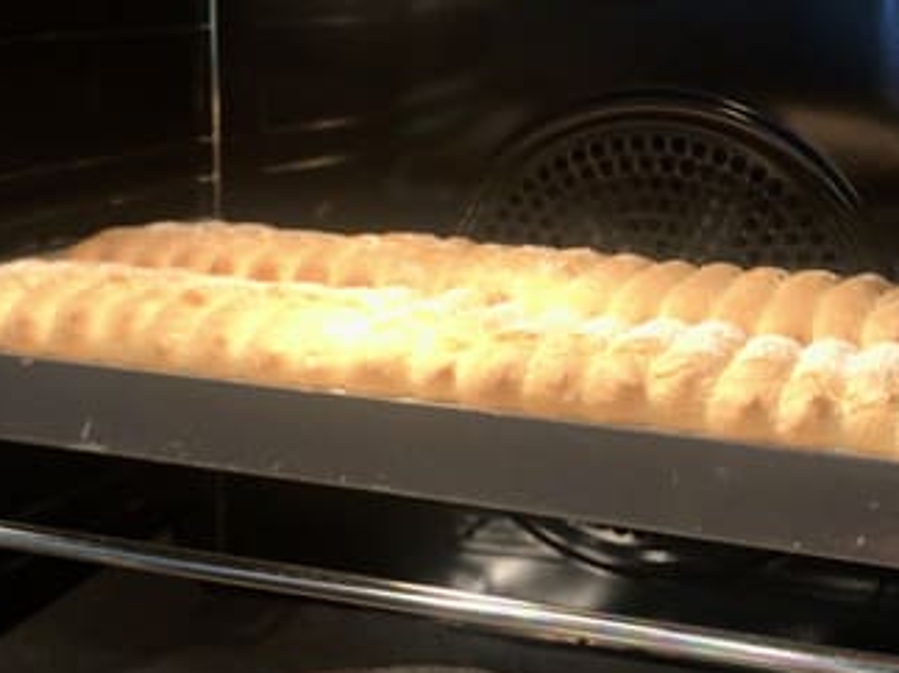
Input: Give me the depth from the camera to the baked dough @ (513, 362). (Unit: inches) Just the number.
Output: 33.8
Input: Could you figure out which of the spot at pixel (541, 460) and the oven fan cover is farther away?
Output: oven fan cover
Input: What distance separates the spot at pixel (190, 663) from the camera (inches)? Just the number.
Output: 43.7
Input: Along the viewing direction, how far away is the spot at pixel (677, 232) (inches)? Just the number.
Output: 41.2
